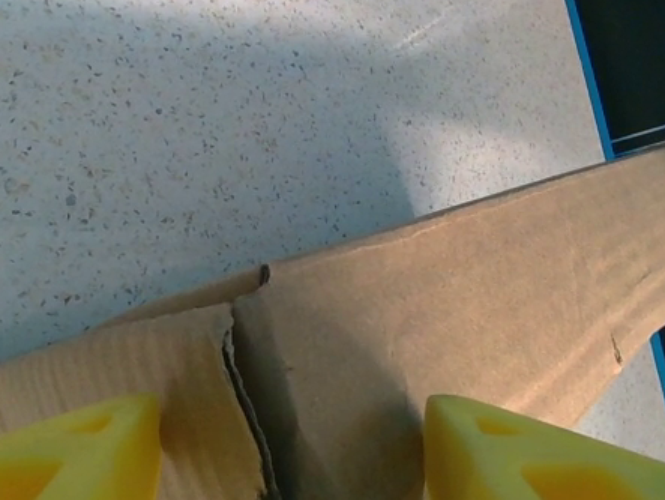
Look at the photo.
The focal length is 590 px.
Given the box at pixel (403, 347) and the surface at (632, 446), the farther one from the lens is the surface at (632, 446).
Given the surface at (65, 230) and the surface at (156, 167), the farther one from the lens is the surface at (156, 167).
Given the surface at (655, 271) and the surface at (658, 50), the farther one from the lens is the surface at (658, 50).
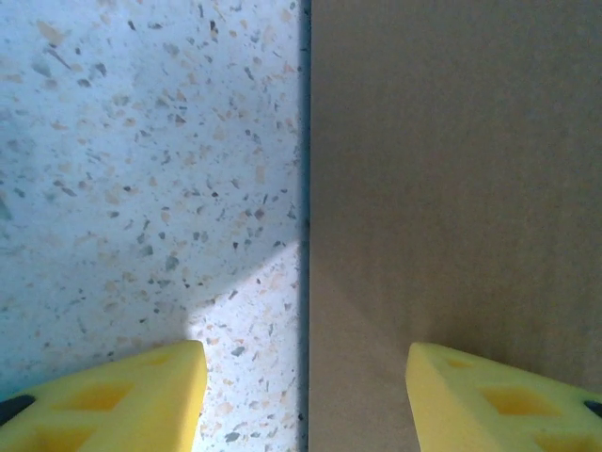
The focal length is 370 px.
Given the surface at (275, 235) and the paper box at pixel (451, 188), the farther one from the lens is the surface at (275, 235).
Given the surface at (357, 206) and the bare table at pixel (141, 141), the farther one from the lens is the surface at (357, 206).
